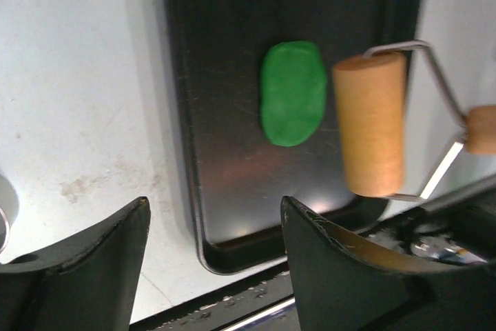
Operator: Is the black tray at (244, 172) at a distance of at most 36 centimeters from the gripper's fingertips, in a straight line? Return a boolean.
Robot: true
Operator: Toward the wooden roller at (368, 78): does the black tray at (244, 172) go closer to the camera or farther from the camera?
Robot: closer
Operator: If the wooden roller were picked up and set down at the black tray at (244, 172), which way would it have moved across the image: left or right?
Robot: left
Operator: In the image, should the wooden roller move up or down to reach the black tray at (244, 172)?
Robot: down
